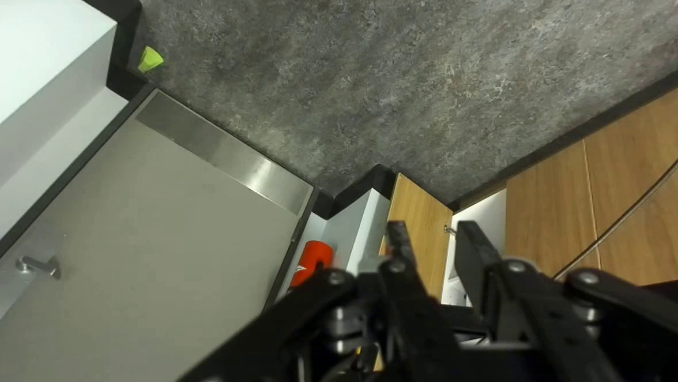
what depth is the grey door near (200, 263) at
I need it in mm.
Measured from the camera, the grey door near (200, 263) is 1821 millimetres away.
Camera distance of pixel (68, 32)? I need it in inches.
The depth of pixel (68, 32) is 60.4 inches.
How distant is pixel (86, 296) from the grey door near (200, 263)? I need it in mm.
Taking depth into account, the grey door near (200, 263) and pixel (86, 296) are 423 millimetres apart.
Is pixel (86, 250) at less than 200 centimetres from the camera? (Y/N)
Y
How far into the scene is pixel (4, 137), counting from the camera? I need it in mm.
Pixel (4, 137) has a depth from the camera of 1355 millimetres.
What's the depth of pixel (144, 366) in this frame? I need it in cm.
From the viewpoint of this photo, pixel (144, 366) is 156.2 centimetres away.
